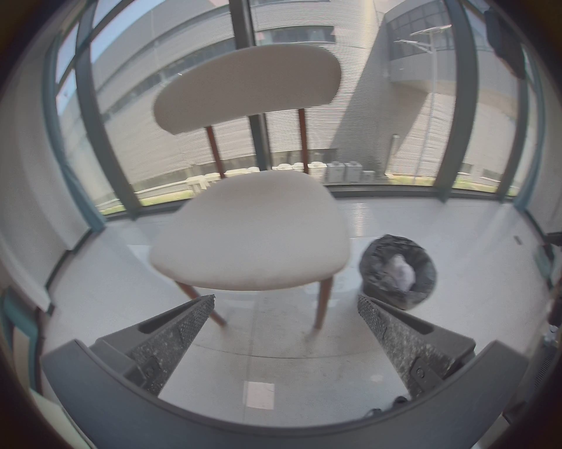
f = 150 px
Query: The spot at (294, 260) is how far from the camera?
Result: Approx. 8.1 inches.
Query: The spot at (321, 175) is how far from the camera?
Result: Approx. 41.2 inches.
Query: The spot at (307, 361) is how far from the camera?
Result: Approx. 15.7 inches.
